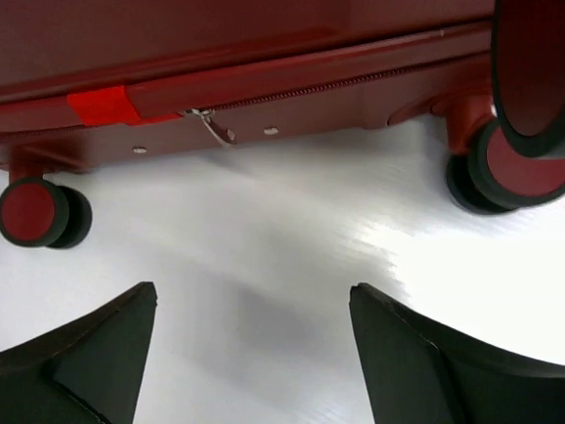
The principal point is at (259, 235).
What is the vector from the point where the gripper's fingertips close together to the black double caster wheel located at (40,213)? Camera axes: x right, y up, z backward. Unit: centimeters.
(-16.6, 4.0, -15.4)
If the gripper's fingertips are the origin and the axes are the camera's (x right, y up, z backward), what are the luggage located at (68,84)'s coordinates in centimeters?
(-7.8, 8.7, -1.7)
